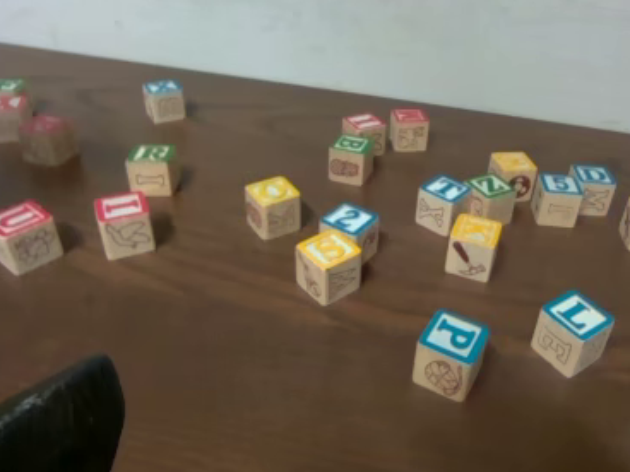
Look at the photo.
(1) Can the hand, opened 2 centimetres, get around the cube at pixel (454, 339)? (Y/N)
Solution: N
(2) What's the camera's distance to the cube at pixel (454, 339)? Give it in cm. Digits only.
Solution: 28.7
